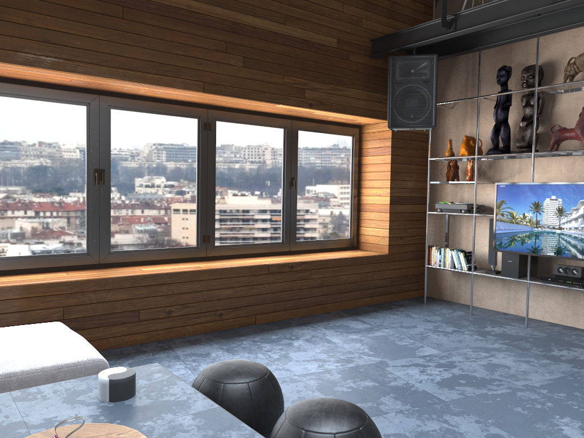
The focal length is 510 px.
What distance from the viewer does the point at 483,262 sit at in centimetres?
530

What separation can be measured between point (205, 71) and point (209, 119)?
2.01 ft

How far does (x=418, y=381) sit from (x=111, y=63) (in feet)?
9.86

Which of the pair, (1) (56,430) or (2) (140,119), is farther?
(2) (140,119)

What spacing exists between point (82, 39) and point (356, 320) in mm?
3221

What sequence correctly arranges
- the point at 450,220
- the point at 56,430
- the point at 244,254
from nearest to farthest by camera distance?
the point at 56,430, the point at 244,254, the point at 450,220

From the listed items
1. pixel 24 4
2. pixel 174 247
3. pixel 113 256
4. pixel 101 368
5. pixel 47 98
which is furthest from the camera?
pixel 174 247

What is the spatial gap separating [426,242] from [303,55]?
2339mm

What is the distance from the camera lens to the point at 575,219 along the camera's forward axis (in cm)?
410

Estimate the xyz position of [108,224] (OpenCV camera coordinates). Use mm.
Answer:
(-1490, 53, 4109)

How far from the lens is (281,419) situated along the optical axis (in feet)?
5.48

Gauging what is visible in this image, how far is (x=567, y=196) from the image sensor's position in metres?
4.15

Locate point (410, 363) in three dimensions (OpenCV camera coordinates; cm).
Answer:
(82, 101, 352)

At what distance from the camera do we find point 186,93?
13.4ft

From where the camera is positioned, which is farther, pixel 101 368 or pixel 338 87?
pixel 338 87

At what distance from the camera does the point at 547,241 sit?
14.1 ft

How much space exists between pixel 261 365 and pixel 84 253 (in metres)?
2.46

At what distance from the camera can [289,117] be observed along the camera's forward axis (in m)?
5.15

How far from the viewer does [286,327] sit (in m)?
4.39

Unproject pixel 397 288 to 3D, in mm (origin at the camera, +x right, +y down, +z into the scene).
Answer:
(1171, 785, 5598)

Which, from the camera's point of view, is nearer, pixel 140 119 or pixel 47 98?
pixel 47 98

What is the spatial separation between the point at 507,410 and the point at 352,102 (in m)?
3.23

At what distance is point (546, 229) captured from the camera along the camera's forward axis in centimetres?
429
